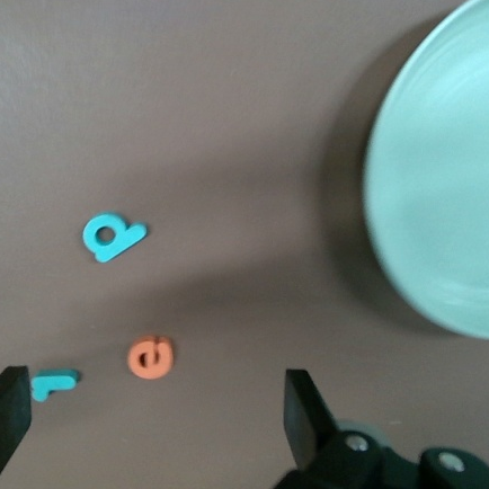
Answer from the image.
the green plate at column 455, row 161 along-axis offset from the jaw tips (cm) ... 9
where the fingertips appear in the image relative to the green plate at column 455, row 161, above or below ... below
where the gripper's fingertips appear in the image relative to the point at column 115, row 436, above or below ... above
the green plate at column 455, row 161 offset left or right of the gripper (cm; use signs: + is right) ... +17
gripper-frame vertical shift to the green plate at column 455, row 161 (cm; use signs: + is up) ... +8
